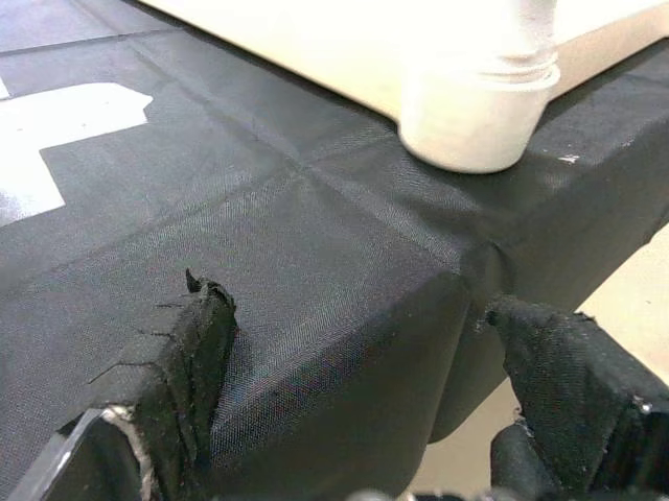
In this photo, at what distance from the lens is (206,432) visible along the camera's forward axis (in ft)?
0.277

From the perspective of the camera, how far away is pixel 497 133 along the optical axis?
157 millimetres

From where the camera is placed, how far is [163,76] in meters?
0.225

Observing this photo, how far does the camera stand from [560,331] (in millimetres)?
80

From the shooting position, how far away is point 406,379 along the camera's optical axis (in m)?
0.131

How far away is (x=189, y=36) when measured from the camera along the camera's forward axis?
0.886ft

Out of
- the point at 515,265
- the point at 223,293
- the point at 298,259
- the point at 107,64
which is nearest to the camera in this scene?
the point at 223,293

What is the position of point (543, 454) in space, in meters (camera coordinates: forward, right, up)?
(0.081, 0.039, -0.039)

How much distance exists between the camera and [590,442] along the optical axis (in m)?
0.067

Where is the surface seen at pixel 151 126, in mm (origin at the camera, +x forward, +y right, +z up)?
(186, -82, 54)

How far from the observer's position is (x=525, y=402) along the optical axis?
0.089m

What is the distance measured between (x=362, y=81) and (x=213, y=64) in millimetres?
93

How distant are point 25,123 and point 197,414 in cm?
16.9

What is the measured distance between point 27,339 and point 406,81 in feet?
0.497

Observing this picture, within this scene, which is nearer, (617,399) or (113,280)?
(617,399)

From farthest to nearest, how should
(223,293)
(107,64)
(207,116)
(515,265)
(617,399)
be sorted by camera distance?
1. (107,64)
2. (207,116)
3. (515,265)
4. (223,293)
5. (617,399)

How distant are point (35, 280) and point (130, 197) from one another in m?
0.043

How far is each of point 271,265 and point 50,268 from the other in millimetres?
63

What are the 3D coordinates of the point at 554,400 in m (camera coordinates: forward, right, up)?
(0.078, 0.040, -0.028)

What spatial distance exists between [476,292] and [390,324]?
0.036 meters

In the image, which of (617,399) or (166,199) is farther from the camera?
(166,199)

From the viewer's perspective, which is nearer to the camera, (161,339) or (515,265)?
(161,339)

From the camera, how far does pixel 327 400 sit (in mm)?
108
